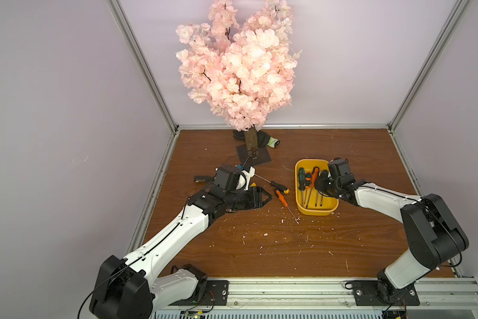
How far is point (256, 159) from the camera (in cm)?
110.2
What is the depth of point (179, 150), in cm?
115.9
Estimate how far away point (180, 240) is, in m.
0.489
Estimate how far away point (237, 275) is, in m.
0.791
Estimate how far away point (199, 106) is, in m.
0.738
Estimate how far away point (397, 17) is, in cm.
108.4
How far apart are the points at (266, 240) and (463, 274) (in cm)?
71.1
